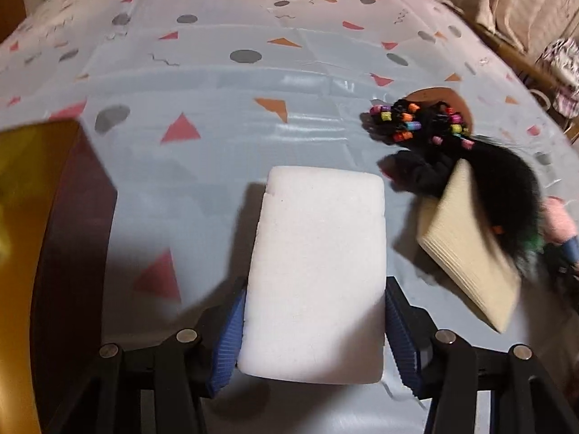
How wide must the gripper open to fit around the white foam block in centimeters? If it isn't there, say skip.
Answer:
5.6 cm
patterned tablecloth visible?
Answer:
yep
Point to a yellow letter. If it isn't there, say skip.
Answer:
skip
